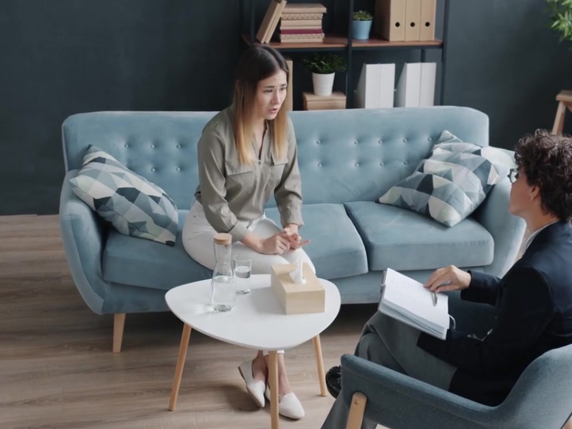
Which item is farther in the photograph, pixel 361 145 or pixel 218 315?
pixel 361 145

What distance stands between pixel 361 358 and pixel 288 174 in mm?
1282

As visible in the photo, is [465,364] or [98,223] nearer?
[465,364]

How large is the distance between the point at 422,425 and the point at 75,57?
10.4 ft

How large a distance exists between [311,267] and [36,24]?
2407 mm

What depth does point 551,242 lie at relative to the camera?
2.20 meters

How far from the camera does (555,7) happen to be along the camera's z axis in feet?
15.6

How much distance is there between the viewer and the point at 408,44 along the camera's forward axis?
4.61 m

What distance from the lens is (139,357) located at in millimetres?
3415

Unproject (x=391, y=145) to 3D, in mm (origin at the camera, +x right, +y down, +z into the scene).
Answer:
(477, -314, 3954)

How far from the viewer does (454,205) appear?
3.57 metres

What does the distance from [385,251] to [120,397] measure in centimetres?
114

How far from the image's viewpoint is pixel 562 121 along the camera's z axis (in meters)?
4.83

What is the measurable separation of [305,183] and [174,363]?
101 centimetres

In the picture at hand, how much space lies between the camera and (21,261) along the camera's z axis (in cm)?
429

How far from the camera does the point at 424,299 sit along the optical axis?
251 cm

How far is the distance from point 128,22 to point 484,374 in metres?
3.09

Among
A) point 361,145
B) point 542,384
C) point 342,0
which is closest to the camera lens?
point 542,384

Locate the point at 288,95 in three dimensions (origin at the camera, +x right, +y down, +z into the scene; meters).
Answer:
(0.01, -0.45, 3.34)

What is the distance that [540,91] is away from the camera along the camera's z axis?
5169 mm

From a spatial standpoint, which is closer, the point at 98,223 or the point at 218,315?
the point at 218,315

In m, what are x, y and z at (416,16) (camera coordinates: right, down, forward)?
(0.68, -1.04, 4.58)

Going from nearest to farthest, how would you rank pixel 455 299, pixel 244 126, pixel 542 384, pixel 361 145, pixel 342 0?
pixel 542 384, pixel 455 299, pixel 244 126, pixel 361 145, pixel 342 0
